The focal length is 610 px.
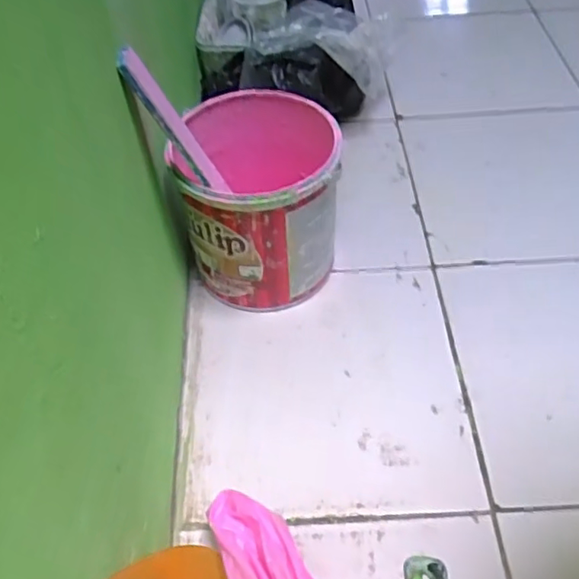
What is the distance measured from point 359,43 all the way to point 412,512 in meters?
0.608

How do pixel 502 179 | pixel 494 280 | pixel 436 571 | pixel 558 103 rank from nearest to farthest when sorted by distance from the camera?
pixel 436 571, pixel 494 280, pixel 502 179, pixel 558 103

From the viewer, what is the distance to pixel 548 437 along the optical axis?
0.631 meters

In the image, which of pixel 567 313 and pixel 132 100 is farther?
pixel 567 313

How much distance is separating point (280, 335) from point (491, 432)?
0.826 ft

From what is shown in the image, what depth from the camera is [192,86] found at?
1.247 m

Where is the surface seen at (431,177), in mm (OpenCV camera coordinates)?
(209, -164, 890)

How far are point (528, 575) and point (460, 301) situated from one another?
320 mm

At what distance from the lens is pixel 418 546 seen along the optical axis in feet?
1.853

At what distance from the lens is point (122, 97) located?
0.535 m

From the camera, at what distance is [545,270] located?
2.534 ft

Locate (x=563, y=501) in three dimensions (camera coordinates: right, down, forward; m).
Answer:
(0.265, 0.205, 0.585)

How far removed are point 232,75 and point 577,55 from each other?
0.632 meters

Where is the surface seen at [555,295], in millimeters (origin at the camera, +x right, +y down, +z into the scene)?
(330, 8, 749)

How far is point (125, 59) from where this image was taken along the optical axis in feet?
1.696

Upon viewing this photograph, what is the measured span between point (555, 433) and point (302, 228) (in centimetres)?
34.2

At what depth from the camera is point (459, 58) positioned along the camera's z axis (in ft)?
3.485

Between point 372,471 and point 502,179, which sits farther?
point 502,179

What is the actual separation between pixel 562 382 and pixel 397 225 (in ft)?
0.960

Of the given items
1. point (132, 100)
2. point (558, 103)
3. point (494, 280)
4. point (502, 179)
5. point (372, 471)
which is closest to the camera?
point (132, 100)

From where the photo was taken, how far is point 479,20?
116.8 centimetres

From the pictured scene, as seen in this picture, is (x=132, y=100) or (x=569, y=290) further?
(x=569, y=290)

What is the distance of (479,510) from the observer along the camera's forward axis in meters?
0.580
